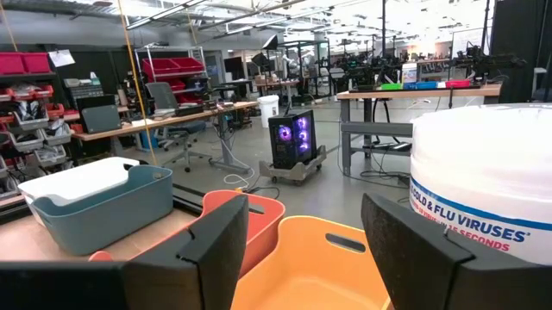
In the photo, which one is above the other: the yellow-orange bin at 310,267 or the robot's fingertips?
The robot's fingertips

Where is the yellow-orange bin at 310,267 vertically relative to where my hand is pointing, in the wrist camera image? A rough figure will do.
Down by 0.19 m

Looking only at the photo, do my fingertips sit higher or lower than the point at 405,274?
Higher

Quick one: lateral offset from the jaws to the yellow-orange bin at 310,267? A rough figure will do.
Right by 0.03 m

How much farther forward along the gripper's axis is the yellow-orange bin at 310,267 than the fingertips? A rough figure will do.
About 0.18 m

